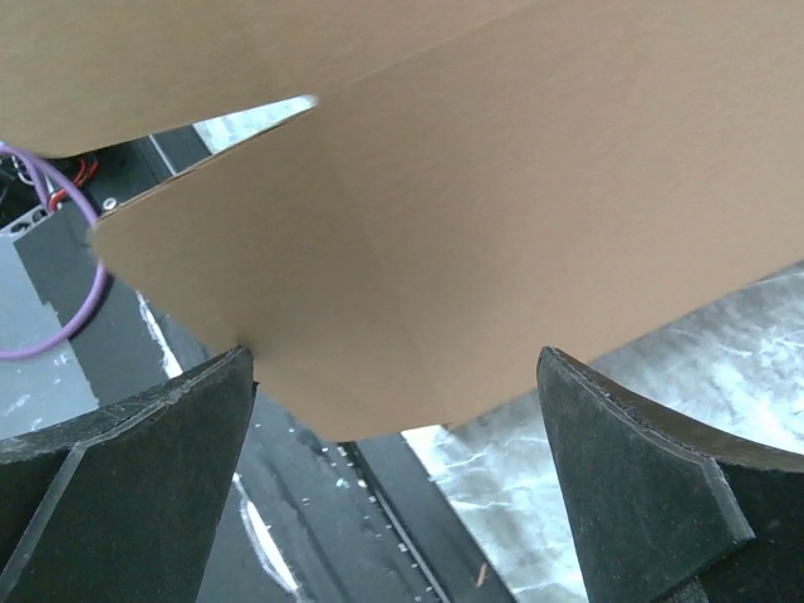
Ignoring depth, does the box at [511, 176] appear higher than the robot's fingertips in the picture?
Yes.
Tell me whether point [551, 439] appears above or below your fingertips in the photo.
In the photo, point [551, 439] is below the fingertips.
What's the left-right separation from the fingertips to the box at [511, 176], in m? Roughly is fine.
Looks like 0.03 m right.
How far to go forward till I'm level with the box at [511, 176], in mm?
30 mm or so.
